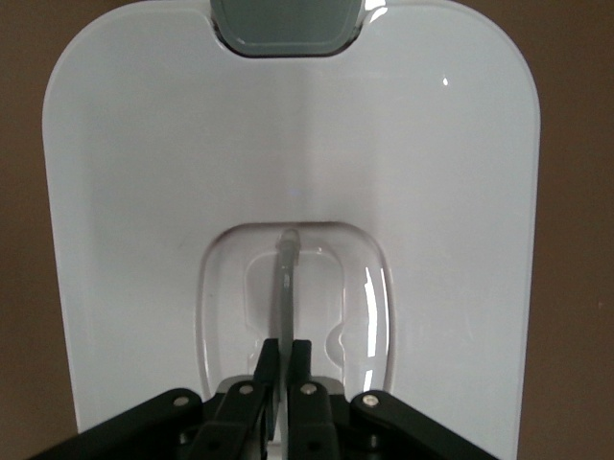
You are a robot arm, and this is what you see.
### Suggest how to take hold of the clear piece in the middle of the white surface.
Gently, by its raised central ridge.

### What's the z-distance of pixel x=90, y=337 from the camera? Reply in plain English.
The depth is 195 mm.

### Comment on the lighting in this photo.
The lighting is rather dim, with bright reflections on the shiny surfaces.

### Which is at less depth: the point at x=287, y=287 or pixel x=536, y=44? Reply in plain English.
The point at x=287, y=287.

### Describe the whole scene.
A glossy white panel with rounded corners lies on a plain brown surface, with a grey-green piece set into its top edge. A clear, rounded rectangular piece with a raised ridge sits in the middle of the panel. The black fingers of a gripper reach in from the bottom, close to the ridge.

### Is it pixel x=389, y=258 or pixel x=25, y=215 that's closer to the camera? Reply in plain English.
Pixel x=389, y=258 is closer to the camera.

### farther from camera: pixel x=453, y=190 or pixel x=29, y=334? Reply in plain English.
Pixel x=29, y=334 lies farther out.

